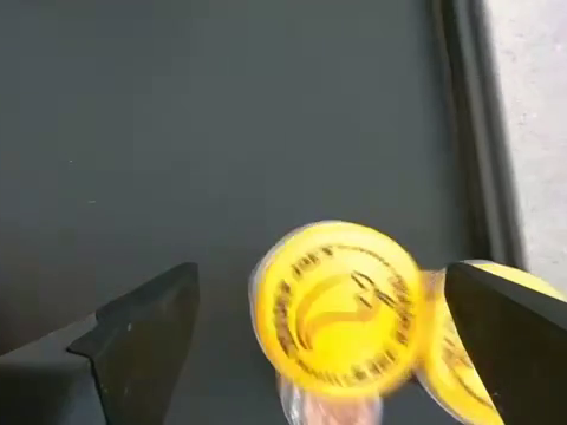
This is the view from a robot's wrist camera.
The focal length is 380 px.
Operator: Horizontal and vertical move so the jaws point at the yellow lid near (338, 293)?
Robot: Right 0.004 m, down 0.002 m.
